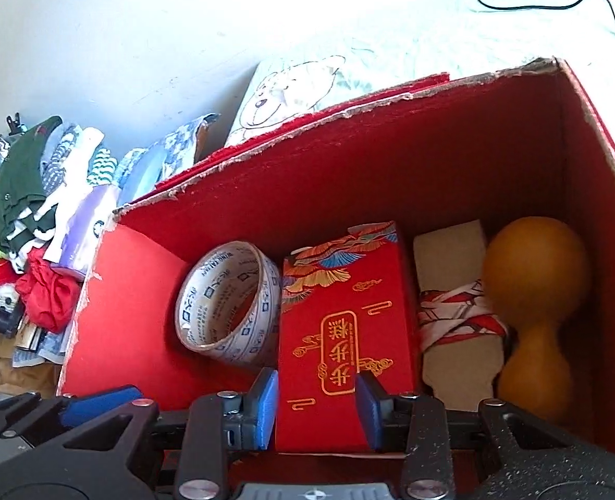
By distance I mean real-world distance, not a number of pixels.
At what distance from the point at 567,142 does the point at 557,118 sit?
0.012 m

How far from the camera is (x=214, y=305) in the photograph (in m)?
0.302

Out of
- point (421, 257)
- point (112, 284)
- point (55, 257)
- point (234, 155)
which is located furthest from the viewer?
point (55, 257)

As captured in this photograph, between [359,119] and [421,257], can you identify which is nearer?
[359,119]

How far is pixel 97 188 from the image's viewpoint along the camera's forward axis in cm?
55.3

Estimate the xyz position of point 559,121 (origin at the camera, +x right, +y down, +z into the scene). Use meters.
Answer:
(0.115, -0.062, 0.144)

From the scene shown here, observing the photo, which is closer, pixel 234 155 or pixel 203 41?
pixel 234 155

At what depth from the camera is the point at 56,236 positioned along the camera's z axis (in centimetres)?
53.7

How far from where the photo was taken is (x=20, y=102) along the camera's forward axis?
65.9 centimetres

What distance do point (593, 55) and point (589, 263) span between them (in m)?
0.264

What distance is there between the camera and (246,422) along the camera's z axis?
9.3 cm

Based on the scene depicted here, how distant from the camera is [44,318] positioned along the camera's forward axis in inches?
20.58

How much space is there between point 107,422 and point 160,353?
0.691ft

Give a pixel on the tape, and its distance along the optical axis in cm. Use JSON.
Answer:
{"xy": [226, 303], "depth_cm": 31.0}

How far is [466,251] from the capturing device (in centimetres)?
20.6

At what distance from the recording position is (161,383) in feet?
0.864

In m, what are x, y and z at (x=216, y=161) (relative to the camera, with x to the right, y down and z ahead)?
(-0.050, -0.050, 0.209)

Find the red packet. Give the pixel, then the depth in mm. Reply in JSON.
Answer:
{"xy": [342, 339], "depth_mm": 205}

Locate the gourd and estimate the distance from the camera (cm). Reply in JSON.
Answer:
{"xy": [532, 318], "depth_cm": 15.1}

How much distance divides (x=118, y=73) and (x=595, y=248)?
754 mm
